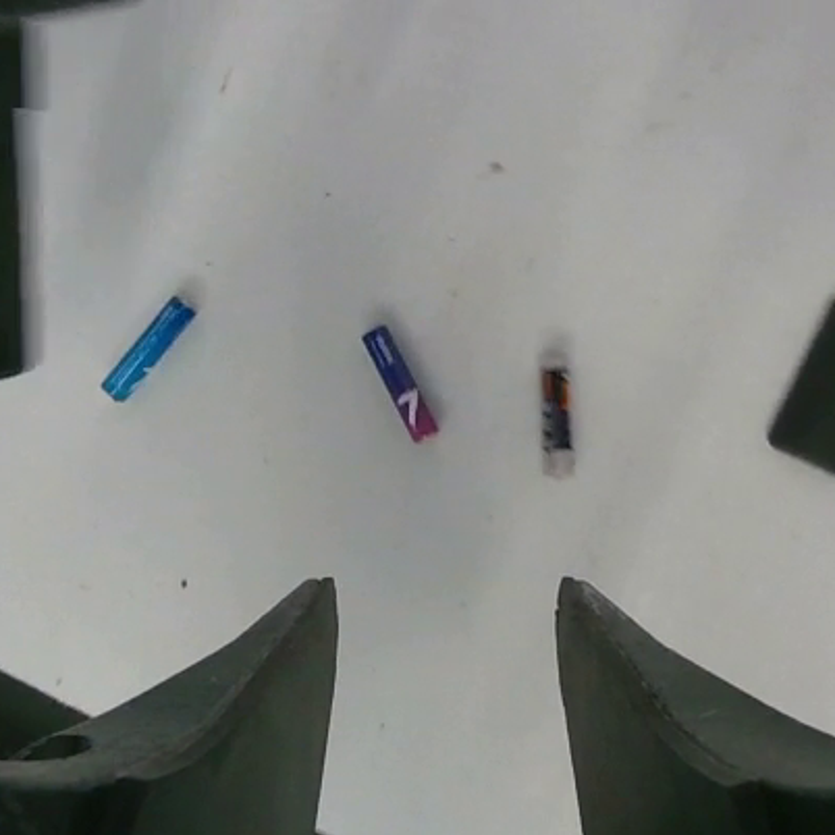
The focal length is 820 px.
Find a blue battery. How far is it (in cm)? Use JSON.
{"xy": [173, 320], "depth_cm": 29.6}
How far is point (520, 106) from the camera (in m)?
0.291
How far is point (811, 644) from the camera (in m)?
0.289
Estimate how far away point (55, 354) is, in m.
0.306
